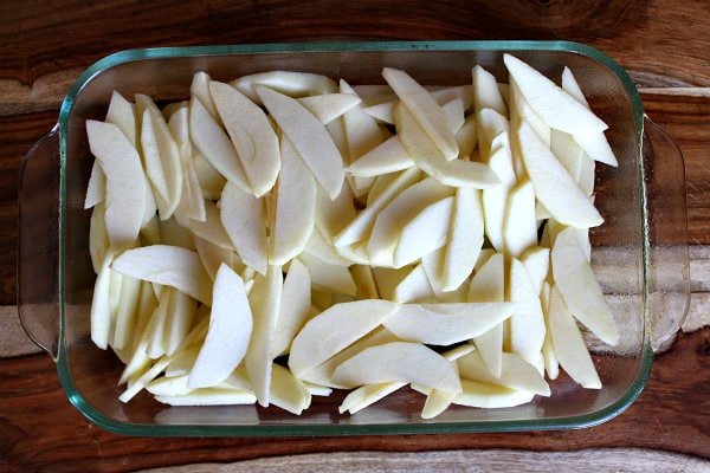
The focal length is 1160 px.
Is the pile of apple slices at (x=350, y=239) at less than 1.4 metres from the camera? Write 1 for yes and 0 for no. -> 1
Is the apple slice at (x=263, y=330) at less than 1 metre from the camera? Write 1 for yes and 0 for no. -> 1
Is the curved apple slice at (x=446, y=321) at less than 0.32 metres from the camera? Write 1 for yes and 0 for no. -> 0
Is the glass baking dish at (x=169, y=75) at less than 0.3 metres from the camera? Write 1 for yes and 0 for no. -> 0
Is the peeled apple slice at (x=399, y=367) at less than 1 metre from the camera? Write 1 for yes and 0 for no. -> 1
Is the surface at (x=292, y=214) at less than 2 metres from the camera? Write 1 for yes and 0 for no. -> 1
